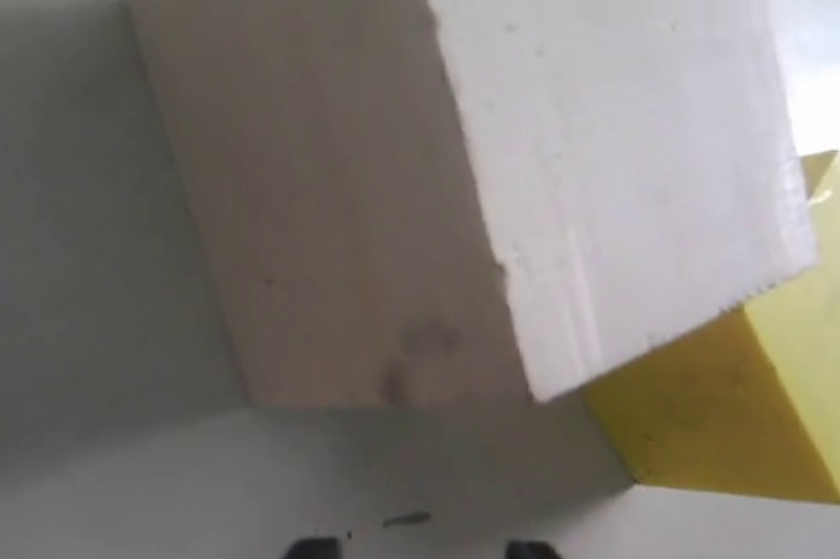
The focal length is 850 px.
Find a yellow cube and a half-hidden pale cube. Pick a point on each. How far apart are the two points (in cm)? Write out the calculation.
Yellow cube: at (766, 402), depth: about 18.9 cm
Half-hidden pale cube: at (454, 199), depth: about 10.6 cm
Gap in the image plane: about 7.7 cm
Depth gap = 18.9 - 10.6 = 8.3 cm
Distance = sqrt(gap in the image plane^2 + depth gap^2) = sqrt(7.7^2 + 8.3^2) = 11.3 cm
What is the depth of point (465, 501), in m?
0.203
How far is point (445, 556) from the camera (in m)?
0.199
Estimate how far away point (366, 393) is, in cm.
13.6
